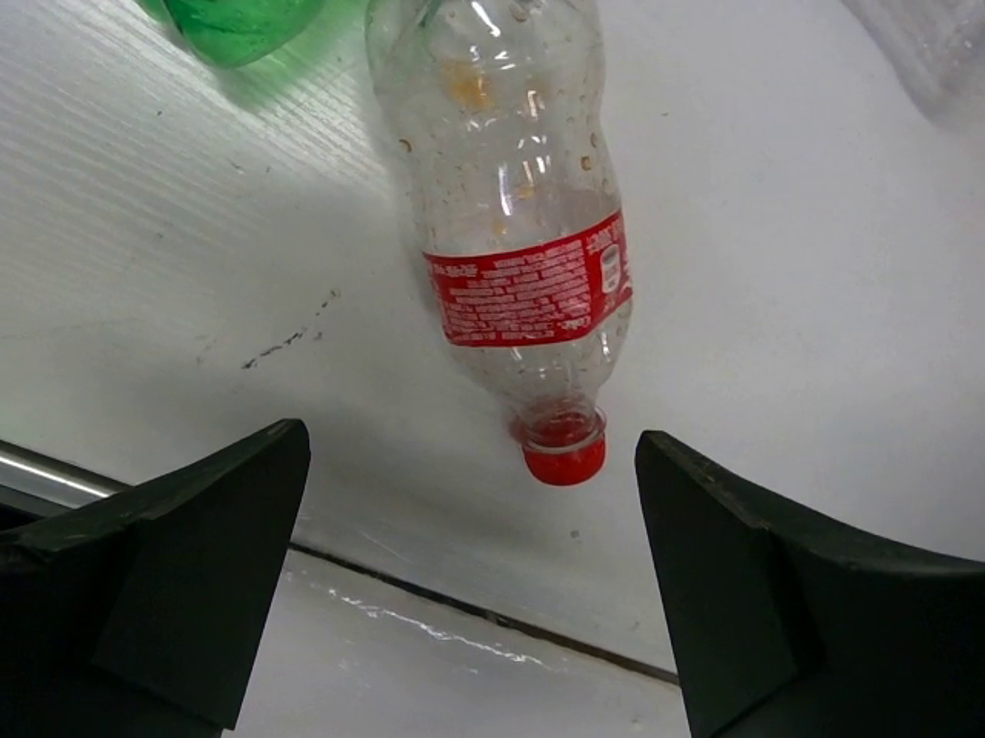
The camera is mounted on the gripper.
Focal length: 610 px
### To get to the green bottle, must the red label move right or left in the picture?
left

### Tell me whether the green bottle needs to go down or up in the image to reach the red label.
down

